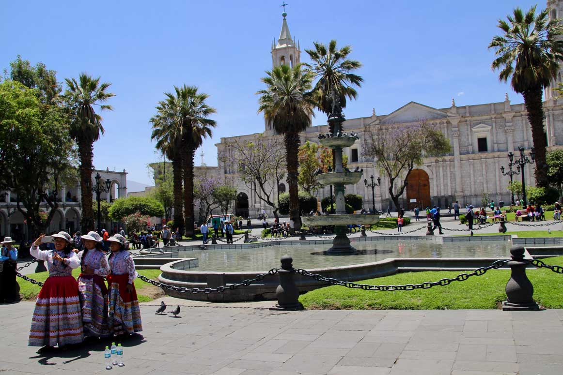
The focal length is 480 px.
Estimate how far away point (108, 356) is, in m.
5.16
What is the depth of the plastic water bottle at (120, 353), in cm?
527.7
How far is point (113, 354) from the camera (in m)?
5.32
